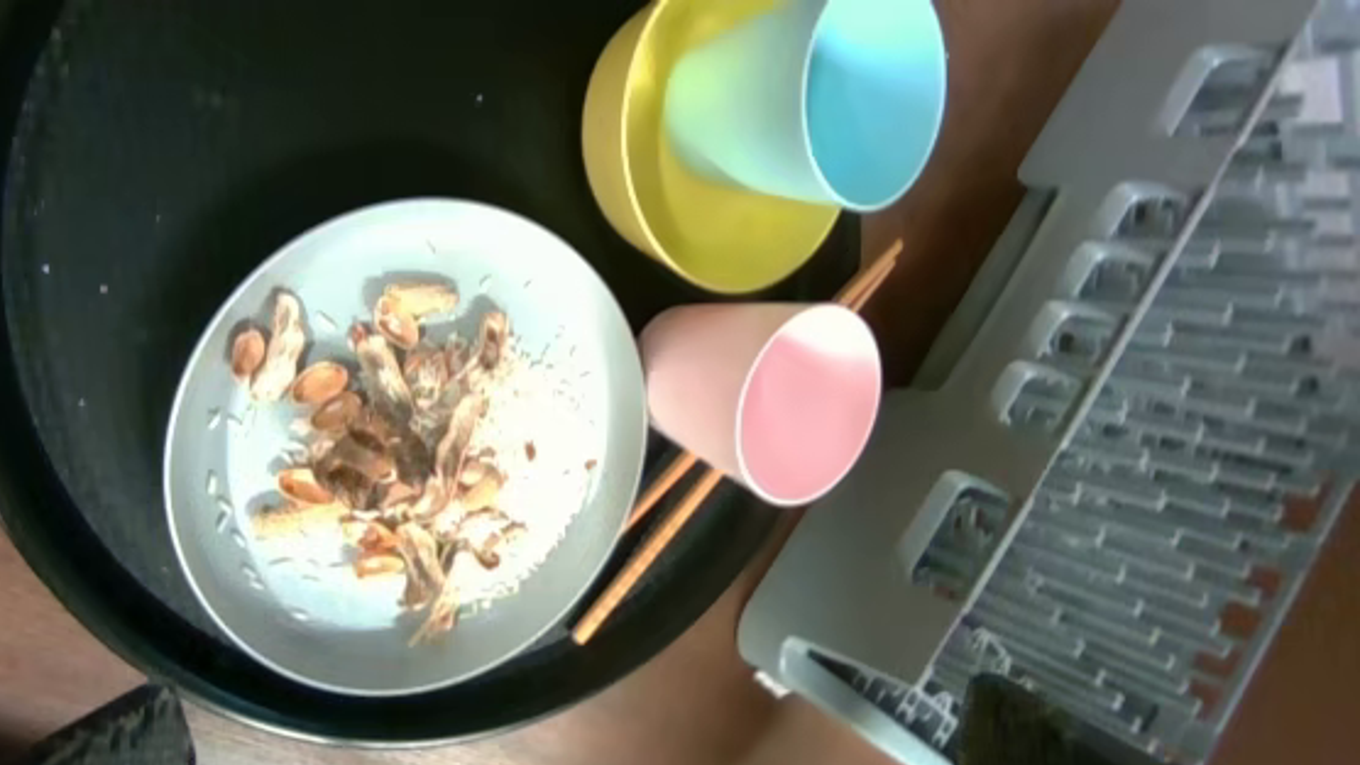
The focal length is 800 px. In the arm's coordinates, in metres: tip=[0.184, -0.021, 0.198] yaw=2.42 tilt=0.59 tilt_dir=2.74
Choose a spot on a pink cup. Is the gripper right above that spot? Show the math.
Pink cup: at (720, 404)
Going straight down, the gripper lands at: (244, 392)
Offset right in the image ≈ 0.155 m
Offset up in the image ≈ -0.009 m
Image right, in the arm's axes = (cos(yaw), sin(yaw)) = (cos(2.42), sin(2.42)) = (-0.751, 0.661)
Image up, in the arm's axes = (-sin(yaw), cos(yaw)) = (-0.661, -0.751)
Move = offset right · image right + offset up · image up = 0.155 · (-0.751, 0.661) + (-0.009) · (-0.661, -0.751) = (-0.110, 0.109) m
Goal = tip + move = (0.184, -0.021) + (-0.110, 0.109) = (0.074, 0.088) m
Length of the move = √((-0.110)² + 0.109²) = 0.155 m
Lined up (within 0.02 m)? 0.155 ≥ 0.02, so no
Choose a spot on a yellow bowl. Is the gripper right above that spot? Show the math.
Yellow bowl: at (732, 235)
Going straight down, the gripper lands at: (244, 392)
Offset right in the image ≈ 0.198 m
Offset up in the image ≈ 0.049 m
Image right, in the arm's axes = (cos(yaw), sin(yaw)) = (cos(2.42), sin(2.42)) = (-0.751, 0.661)
Image up, in the arm's axes = (-sin(yaw), cos(yaw)) = (-0.661, -0.751)
Move = offset right · image right + offset up · image up = 0.198 · (-0.751, 0.661) + 0.049 · (-0.661, -0.751) = (-0.181, 0.094) m
Goal = tip + move = (0.184, -0.021) + (-0.181, 0.094) = (0.003, 0.073) m
Length of the move = √((-0.181)² + 0.094²) = 0.204 m
Lined up (within 0.02 m)? 0.204 ≥ 0.02, so no
